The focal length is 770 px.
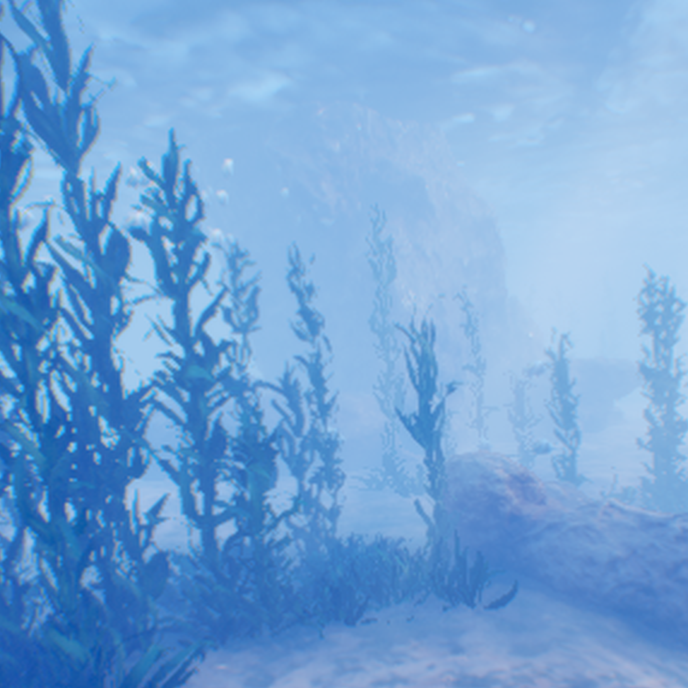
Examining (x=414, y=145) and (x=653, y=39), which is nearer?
(x=653, y=39)

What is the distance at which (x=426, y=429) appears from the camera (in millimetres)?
12627

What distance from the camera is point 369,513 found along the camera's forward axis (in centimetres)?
1796

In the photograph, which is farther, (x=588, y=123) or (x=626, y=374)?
(x=588, y=123)

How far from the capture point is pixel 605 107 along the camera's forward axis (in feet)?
102

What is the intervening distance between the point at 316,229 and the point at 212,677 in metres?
22.5

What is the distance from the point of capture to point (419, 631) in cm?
970

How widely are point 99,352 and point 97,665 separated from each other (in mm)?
3725

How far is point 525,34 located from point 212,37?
9.00 m

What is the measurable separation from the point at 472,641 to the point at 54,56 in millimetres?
8604

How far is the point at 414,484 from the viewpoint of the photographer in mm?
20527

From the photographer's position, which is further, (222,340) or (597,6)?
(597,6)

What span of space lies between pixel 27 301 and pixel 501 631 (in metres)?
6.82

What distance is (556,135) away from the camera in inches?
1372

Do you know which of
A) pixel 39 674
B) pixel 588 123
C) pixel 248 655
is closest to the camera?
pixel 39 674

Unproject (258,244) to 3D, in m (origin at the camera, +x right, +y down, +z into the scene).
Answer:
(-3.28, -3.76, 32.72)

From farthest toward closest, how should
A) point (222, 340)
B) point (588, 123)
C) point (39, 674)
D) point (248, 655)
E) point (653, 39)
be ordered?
point (588, 123) → point (653, 39) → point (222, 340) → point (248, 655) → point (39, 674)

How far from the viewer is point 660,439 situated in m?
17.4

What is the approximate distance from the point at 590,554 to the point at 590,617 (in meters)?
1.22

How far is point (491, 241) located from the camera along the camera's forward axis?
1298 inches

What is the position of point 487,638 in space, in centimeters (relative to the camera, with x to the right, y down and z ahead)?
(185, 380, 927)

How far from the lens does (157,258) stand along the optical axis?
9890 millimetres

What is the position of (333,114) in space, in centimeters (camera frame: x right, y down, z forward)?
(-19, -776, 2871)
